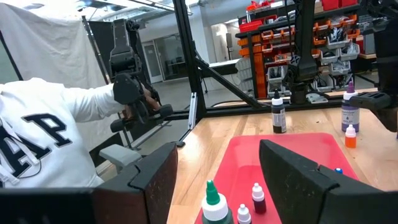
how much do we translate the arm in the plane at right angles to the fingers to target the white sweatshirt at pixel (44,149)
Answer in centimetres. Positive means right and down.
Answer: (-32.7, 15.6)
Would the gripper still be short of the white sweatshirt at pixel (44,149) after advancing 20 centimeters in the direction it points? True or false?
Answer: True.
